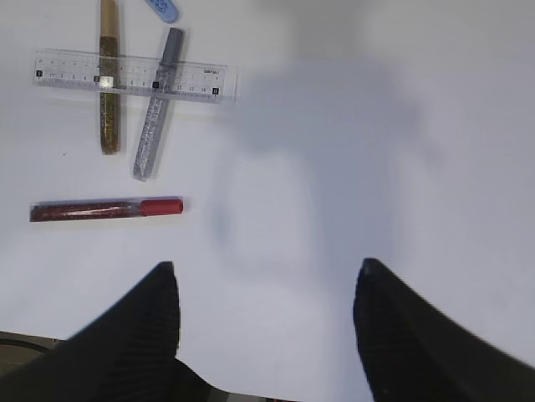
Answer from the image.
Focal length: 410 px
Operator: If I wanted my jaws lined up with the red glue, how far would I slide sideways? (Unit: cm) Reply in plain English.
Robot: About 13.3 centimeters left, I think.
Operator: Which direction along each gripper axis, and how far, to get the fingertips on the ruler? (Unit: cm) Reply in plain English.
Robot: About 10.7 centimeters left, 1.0 centimeters up and 26.2 centimeters forward.
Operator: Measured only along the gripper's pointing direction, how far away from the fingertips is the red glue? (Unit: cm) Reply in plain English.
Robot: Around 21.3 centimeters forward.
